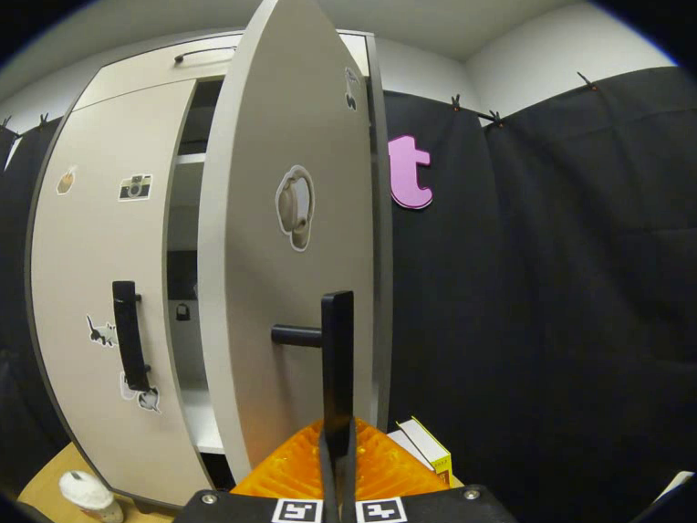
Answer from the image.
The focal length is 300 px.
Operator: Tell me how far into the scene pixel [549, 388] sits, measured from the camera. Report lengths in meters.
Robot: 0.286m.
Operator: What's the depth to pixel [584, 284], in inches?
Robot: 10.7in.
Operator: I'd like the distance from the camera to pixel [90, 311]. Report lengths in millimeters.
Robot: 106mm.
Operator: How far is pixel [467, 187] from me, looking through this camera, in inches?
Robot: 15.2in.
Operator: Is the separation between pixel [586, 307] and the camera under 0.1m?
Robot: Nope.
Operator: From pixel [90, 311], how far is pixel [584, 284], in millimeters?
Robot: 458mm.
